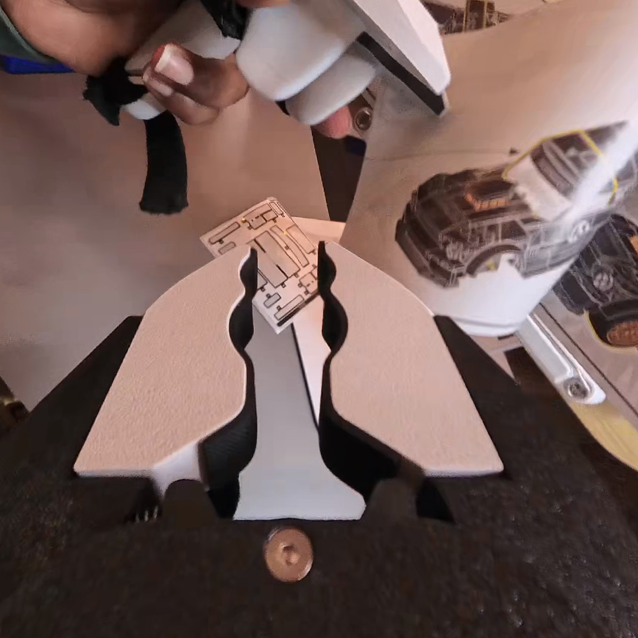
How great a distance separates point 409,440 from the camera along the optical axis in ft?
0.234

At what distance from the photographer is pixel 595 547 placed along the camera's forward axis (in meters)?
0.061

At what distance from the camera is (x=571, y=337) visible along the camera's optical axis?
0.610 feet

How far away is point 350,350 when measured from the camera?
0.286 feet

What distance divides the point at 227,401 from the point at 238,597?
0.104 ft

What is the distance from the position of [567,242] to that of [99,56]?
20.8cm

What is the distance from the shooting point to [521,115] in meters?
0.133

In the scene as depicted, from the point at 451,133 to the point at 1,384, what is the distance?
25.4cm

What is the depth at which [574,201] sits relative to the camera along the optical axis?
5.37 inches

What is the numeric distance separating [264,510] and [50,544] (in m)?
0.233

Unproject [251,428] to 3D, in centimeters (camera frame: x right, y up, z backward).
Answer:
(-1.4, -2.0, -7.9)

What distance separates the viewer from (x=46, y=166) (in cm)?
28.9

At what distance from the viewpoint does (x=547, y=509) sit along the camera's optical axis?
64 mm

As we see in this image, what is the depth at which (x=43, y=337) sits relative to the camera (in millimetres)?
243

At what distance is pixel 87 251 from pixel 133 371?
0.817 feet

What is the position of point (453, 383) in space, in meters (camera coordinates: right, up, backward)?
(0.025, -0.012, -0.081)

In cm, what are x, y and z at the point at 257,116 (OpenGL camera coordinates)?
(-7.5, 24.4, -44.7)
